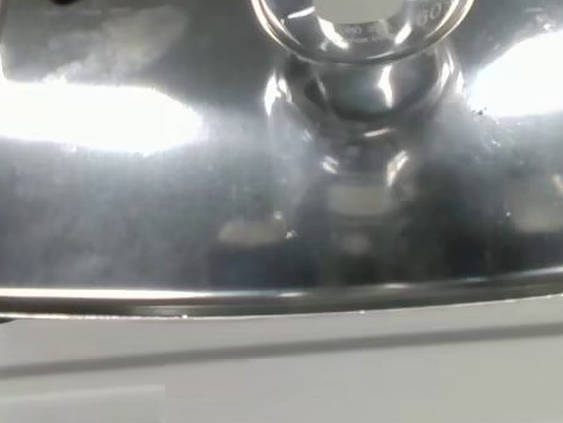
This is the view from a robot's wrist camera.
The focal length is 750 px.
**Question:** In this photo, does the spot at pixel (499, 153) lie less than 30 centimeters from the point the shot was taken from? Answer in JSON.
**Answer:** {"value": true}

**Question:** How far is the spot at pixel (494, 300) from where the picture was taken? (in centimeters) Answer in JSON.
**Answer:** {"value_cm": 14.3}

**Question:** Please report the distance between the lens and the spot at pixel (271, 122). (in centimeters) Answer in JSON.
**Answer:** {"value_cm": 17.1}

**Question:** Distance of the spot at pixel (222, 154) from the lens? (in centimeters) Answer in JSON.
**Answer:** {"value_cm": 16.8}

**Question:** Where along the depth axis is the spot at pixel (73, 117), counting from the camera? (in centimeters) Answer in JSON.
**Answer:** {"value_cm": 17.6}

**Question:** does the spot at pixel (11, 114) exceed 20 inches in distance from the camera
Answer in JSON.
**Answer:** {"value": false}

